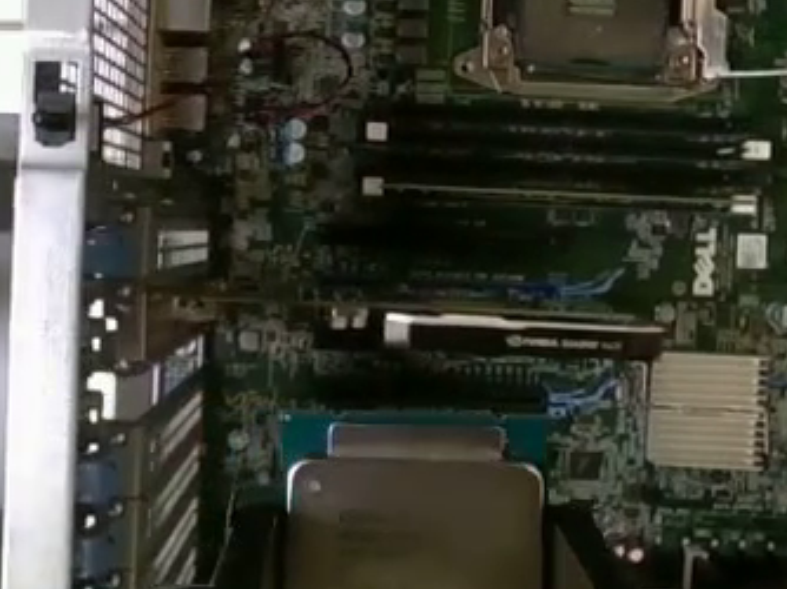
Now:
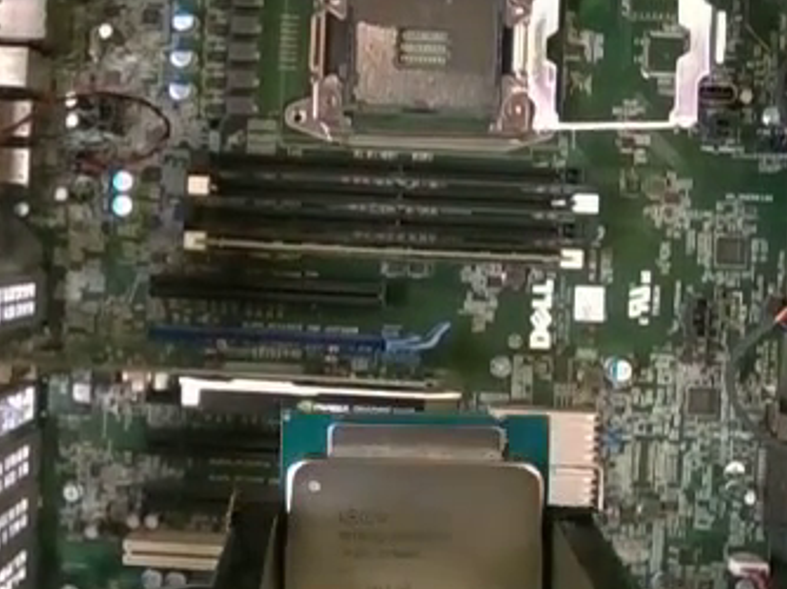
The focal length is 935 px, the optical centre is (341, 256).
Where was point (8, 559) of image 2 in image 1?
[188, 503]
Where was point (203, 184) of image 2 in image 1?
[383, 131]
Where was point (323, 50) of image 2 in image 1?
[493, 1]
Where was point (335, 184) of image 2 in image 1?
[504, 134]
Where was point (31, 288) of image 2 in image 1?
[206, 235]
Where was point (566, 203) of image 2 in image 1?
[735, 151]
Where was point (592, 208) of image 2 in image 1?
[764, 154]
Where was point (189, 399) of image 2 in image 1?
[394, 335]
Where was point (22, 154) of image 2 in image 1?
[198, 100]
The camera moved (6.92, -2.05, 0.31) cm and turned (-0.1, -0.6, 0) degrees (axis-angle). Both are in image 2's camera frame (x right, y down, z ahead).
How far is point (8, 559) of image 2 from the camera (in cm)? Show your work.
Match in image 1: (188, 503)
Lens distortion: small
With the camera's turn undone = (188, 503) rotated by (0.1, 0.6, 0) degrees = (198, 501)
Disparity in x = 198 - 8 = 190 px
Pixels from centre = 198 - 341 = -143 px
Depth = (focal length * move right - pixels from centre * move ahead) / disparity = (935 * 6.92 - (-143) * 0.31) / 190 = (6470.2 - (-44.33)) / 190 = 6514.53 / 190 = 34.3 cm
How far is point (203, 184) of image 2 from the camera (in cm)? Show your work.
Match in image 1: (383, 131)
Lens distortion: small
With the camera's turn undone = (383, 131) rotated by (0.1, 0.6, 0) degrees = (393, 129)
Disparity in x = 393 - 203 = 190 px
Pixels from centre = 393 - 341 = 52 px
Depth = (focal length * move right - pixels from centre * move ahead) / disparity = (935 * 6.92 - 52 * 0.31) / 190 = (6470.2 - 16.12) / 190 = 6454.08 / 190 = 34.0 cm
